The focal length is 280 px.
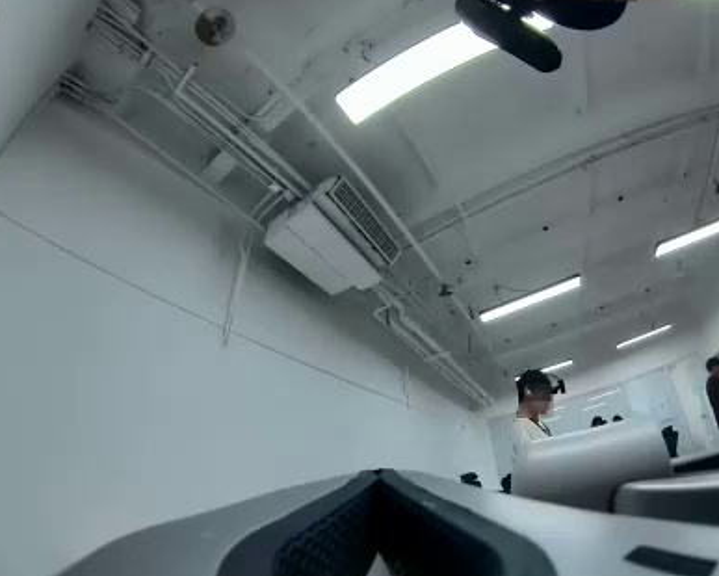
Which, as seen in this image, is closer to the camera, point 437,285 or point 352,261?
point 352,261

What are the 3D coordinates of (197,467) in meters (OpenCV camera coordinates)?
(-0.883, 0.929, 1.189)

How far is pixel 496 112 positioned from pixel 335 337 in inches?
95.04

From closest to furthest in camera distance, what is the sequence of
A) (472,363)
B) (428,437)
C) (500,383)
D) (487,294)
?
(428,437) < (487,294) < (472,363) < (500,383)

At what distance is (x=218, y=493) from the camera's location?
1.19 metres

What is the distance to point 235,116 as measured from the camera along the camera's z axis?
5.460ft

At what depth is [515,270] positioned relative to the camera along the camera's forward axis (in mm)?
3606

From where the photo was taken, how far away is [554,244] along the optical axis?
10.584 ft

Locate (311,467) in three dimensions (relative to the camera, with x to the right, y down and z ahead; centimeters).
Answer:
(-36.9, 131.1, 178.5)

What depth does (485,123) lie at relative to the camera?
6.570ft

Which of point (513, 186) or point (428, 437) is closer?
point (513, 186)

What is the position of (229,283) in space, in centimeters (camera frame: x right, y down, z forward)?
(-94.1, -5.1, 194.8)

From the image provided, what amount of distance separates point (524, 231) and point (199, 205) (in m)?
3.35

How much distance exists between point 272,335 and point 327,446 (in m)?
1.00

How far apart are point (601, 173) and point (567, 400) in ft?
15.12

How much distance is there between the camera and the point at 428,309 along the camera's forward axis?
376.4cm

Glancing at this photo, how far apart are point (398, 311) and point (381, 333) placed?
79.0 centimetres

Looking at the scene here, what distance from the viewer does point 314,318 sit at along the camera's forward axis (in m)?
2.59

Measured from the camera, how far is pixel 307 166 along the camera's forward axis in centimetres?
231.7

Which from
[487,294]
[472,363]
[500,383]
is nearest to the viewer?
[487,294]

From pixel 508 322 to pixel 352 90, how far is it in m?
4.61

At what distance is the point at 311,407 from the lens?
206.2 centimetres

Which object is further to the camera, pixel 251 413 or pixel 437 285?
pixel 437 285
